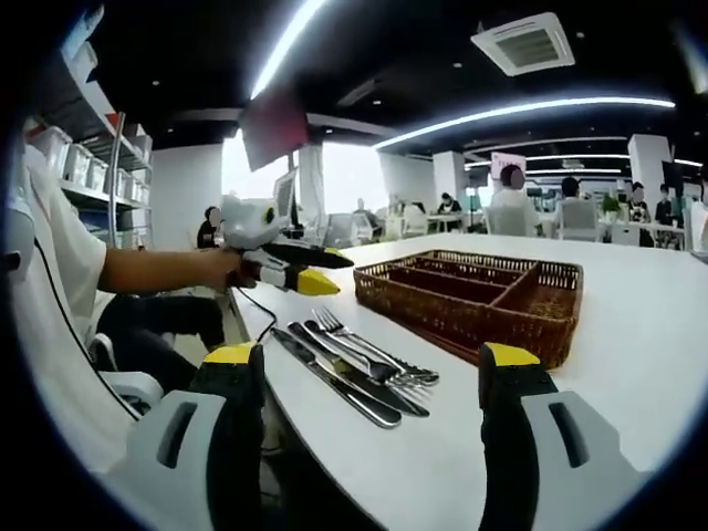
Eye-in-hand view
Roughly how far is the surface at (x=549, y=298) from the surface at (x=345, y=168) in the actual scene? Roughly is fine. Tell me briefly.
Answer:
Roughly 5.1 meters in a straight line.
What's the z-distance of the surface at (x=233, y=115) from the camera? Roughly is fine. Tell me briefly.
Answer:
It's about 3.0 meters away.
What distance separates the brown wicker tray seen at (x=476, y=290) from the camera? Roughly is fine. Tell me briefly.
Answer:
That's 0.3 meters.
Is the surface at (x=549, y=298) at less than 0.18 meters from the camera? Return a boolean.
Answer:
False
